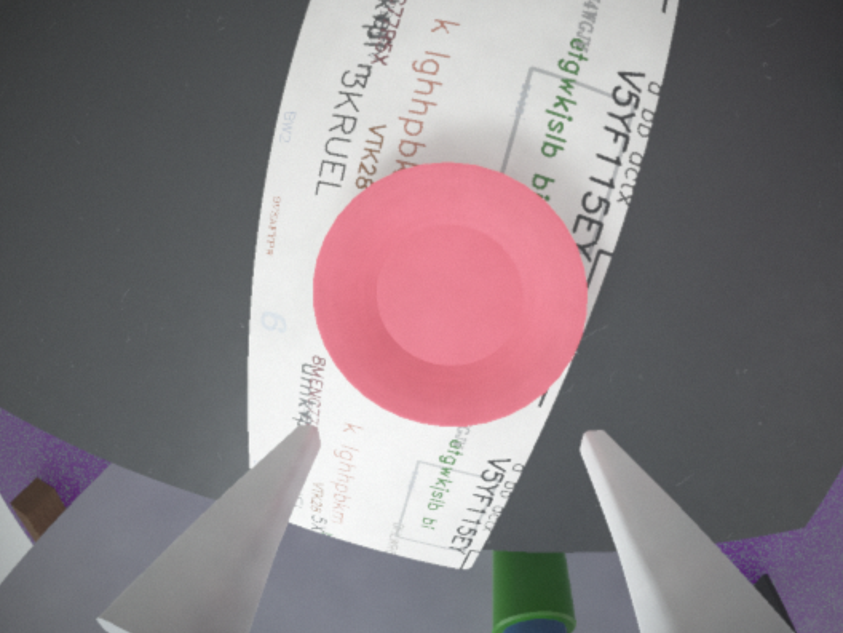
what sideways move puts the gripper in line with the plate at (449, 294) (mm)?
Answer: left by 2 mm
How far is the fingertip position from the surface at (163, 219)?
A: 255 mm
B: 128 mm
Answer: A
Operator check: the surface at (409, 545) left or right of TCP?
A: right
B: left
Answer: B
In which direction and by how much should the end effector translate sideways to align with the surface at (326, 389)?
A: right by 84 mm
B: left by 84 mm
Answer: B
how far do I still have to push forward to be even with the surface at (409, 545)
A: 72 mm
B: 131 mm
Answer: B
